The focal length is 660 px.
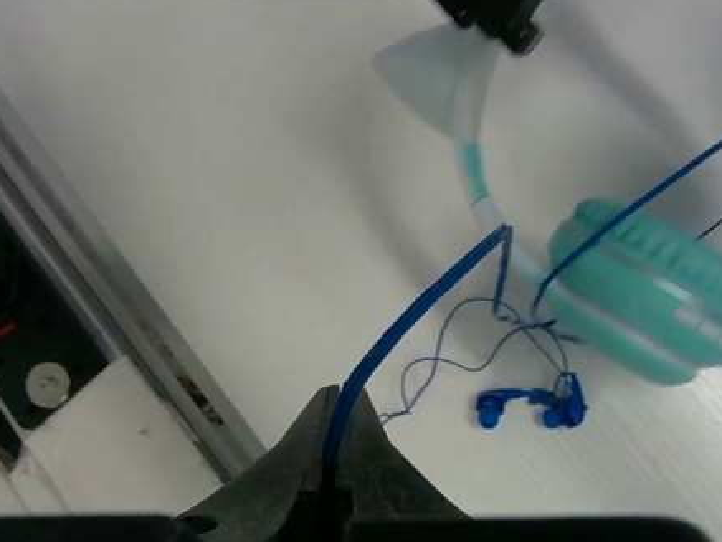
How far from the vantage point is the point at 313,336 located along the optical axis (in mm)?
388

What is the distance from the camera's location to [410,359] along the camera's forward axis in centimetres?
37.4

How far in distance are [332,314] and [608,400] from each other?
6.40 inches

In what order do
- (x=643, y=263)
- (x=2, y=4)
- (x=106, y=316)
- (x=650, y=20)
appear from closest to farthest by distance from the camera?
(x=643, y=263), (x=650, y=20), (x=106, y=316), (x=2, y=4)

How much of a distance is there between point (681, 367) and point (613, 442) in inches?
4.47

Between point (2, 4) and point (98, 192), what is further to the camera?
point (2, 4)

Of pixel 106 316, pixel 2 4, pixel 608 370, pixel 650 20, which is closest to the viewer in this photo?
pixel 608 370

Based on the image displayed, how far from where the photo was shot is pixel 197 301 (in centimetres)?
40.5

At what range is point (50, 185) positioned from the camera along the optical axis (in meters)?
0.437

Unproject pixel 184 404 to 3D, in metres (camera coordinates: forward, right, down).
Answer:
(0.397, -0.108, 0.082)

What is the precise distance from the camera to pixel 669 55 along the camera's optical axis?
0.376m

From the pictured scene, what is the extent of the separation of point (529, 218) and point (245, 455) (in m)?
0.216

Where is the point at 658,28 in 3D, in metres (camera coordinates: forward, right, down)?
(0.379, 0.170, -0.138)

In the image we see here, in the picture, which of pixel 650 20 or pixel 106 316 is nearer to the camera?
pixel 650 20

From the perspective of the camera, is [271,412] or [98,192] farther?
[98,192]

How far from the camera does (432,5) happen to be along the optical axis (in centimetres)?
40.7

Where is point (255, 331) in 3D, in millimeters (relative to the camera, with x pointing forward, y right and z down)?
(395, -64, 37)

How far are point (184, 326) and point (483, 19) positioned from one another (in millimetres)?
274

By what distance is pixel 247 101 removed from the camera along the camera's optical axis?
1.377 ft

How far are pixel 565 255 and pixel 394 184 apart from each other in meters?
0.158

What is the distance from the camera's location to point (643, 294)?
0.781 feet

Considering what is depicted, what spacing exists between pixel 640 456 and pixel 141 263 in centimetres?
31.6

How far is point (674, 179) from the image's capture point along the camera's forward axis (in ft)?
1.183
